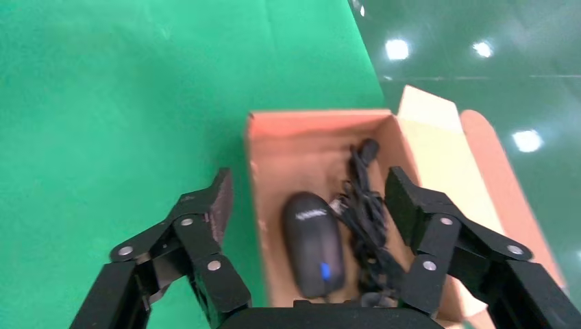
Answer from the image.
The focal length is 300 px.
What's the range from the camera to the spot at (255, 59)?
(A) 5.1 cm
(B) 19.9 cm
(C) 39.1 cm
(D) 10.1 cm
(C)
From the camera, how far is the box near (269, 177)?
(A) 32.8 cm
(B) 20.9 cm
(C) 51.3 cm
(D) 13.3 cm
(A)
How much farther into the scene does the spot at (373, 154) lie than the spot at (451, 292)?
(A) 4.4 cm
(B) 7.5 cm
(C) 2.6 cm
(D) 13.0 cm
(B)
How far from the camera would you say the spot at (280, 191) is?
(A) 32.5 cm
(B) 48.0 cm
(A)
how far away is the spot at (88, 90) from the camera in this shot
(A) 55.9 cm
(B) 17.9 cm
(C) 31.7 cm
(C)
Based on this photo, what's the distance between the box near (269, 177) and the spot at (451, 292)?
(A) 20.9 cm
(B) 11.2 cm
(A)
